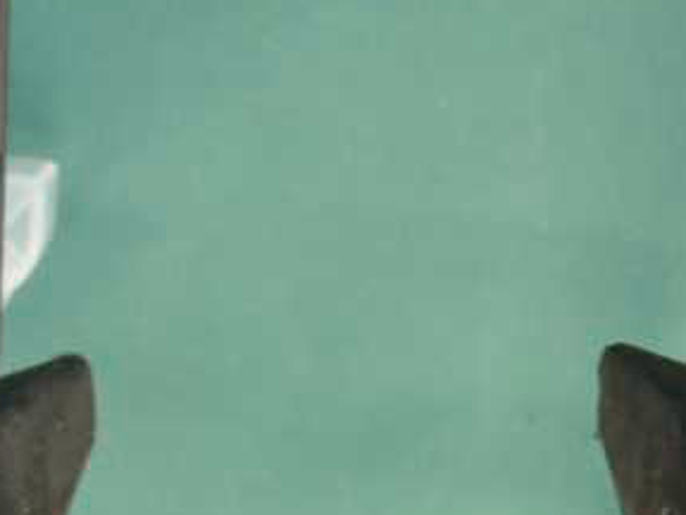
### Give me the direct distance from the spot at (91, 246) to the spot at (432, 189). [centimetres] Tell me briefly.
Best guess: 8.8 cm.

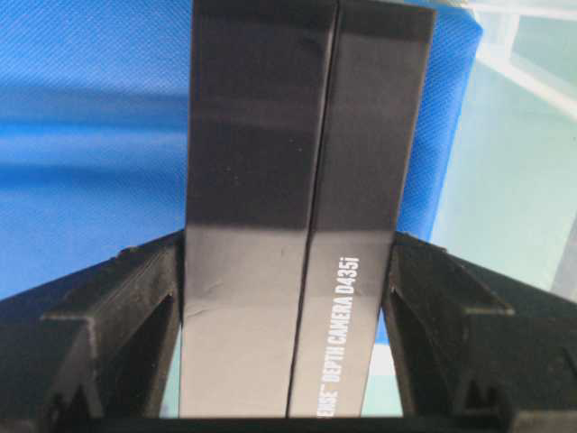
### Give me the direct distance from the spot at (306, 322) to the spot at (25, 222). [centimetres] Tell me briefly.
Best guess: 13.8 cm.

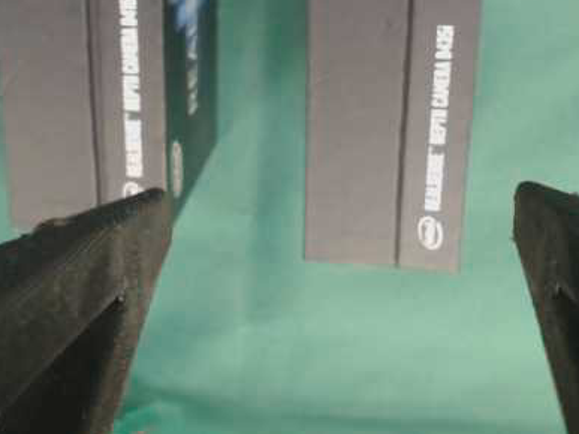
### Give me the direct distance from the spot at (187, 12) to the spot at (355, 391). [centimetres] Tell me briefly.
Best guess: 20.5 cm.

